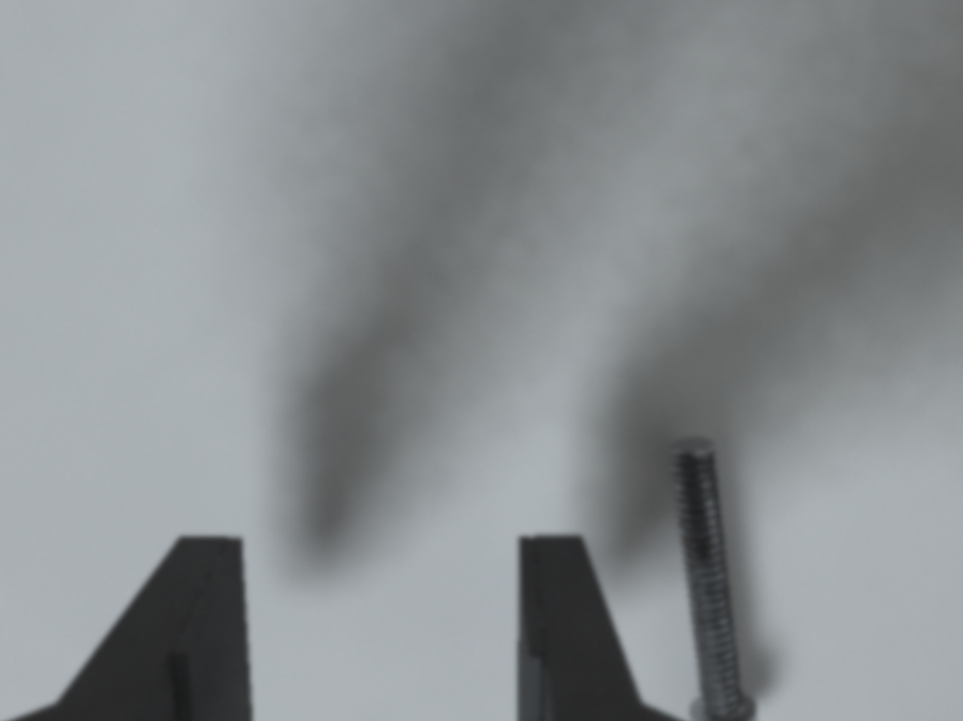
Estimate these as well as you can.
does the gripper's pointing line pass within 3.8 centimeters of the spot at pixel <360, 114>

No

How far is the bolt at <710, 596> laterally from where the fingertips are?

Right by 3.6 centimeters

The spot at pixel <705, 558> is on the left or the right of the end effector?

Right

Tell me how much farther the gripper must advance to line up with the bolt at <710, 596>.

Around 0.6 centimeters

